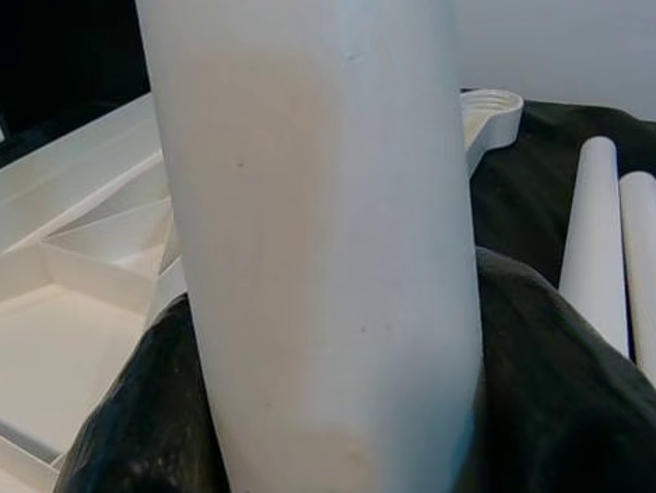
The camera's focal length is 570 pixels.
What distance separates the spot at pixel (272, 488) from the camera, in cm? The camera is 6.4 centimeters from the spot at pixel (272, 488).
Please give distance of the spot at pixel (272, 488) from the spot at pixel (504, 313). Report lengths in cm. About 3.3 centimeters.
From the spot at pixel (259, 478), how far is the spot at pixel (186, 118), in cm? Estimated: 4.0 centimeters.
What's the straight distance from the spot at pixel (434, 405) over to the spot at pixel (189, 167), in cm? It's about 3.7 centimeters.
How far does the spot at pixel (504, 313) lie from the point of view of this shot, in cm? Depth: 6.7 centimeters.
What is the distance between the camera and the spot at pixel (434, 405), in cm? 6.2 centimeters, roughly.
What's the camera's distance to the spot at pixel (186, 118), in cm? Looks like 5.9 centimeters.
